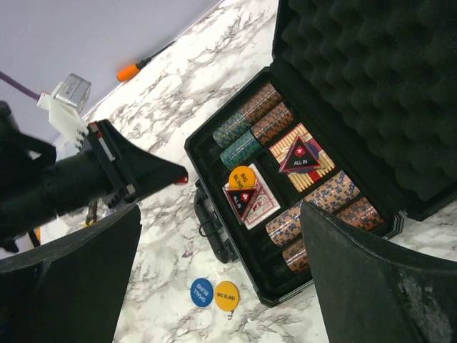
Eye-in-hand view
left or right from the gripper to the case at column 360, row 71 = right
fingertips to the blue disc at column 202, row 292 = 39.8 cm
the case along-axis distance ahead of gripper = 21.6 cm
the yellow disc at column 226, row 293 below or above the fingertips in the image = below
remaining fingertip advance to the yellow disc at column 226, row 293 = 6.9 cm
